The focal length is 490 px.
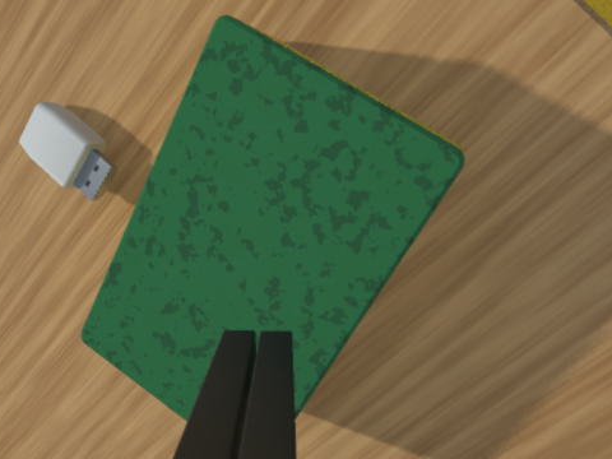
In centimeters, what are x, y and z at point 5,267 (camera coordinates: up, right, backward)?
(-1.4, -11.2, -18.3)

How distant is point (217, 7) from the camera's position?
139 millimetres

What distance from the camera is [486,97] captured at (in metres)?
0.122

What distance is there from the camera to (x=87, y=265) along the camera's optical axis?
0.562 feet

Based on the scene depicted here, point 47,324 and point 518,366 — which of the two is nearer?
point 518,366

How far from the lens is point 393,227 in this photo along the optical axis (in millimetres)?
104

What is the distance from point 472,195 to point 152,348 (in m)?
0.093

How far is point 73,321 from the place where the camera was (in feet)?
0.584

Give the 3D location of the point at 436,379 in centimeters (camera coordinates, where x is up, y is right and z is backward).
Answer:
(-4.3, 3.8, -14.0)

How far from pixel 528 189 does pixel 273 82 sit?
0.069 metres

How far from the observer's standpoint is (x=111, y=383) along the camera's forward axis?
0.584ft

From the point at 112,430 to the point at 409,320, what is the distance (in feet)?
0.395

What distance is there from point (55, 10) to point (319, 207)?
0.116 meters

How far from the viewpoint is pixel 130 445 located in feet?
0.593

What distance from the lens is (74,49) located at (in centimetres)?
15.6
